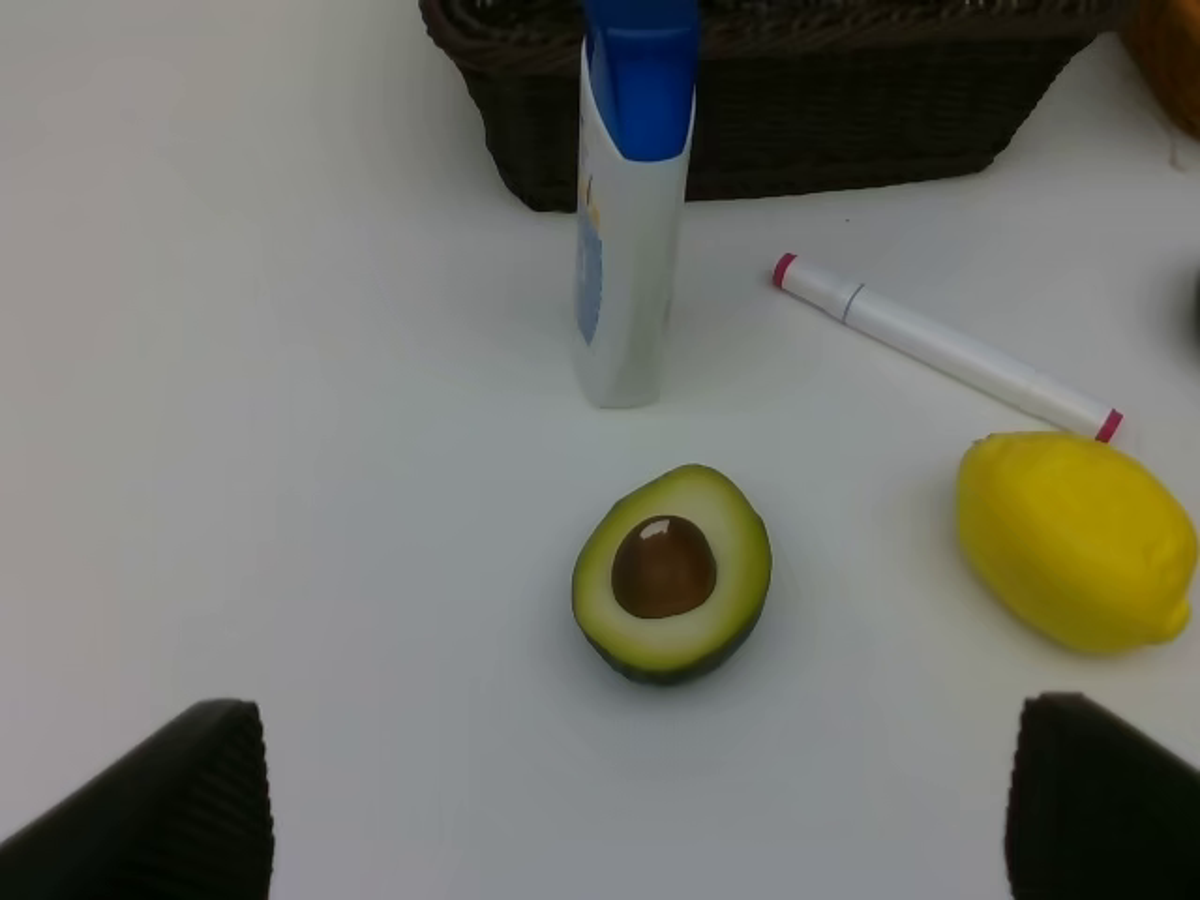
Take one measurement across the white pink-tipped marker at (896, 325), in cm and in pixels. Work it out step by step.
Real size ~ 15.5 cm
Edges: (776, 266), (1112, 432)
Size in the image = sqrt((1112 - 776)**2 + (432 - 266)**2) = 375 px
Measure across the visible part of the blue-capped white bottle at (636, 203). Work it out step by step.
Real size ~ 3.7 cm
Edges: (577, 200), (682, 206)
Size in the image = sqrt((682 - 577)**2 + (206 - 200)**2) = 105 px
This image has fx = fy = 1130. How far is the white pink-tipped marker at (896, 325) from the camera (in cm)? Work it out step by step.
Distance from the camera = focal length * real size / size in the image = 1130 * 15.5 / 375 = 46.7 cm
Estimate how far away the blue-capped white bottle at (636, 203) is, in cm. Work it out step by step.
Distance from the camera = focal length * real size / size in the image = 1130 * 3.7 / 105 = 39.8 cm
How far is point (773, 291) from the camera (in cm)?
51.1
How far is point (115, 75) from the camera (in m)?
0.57
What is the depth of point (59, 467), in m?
0.44
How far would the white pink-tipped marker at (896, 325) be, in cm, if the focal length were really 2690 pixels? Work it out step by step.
Distance from the camera = focal length * real size / size in the image = 2690 * 15.5 / 375 = 111.2 cm
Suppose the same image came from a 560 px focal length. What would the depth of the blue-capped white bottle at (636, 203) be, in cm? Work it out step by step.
Distance from the camera = focal length * real size / size in the image = 560 * 3.7 / 105 = 19.7 cm
